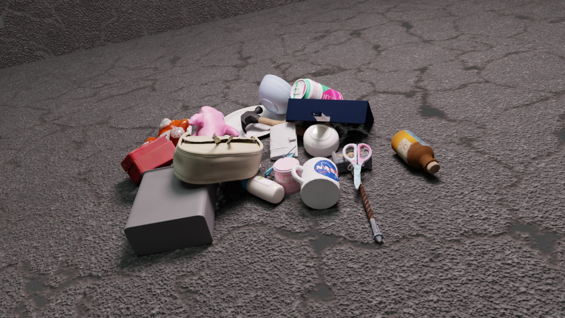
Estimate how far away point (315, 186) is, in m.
0.924
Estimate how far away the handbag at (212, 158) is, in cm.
101.3
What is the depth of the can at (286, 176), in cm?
103.2
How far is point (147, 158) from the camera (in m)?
1.109
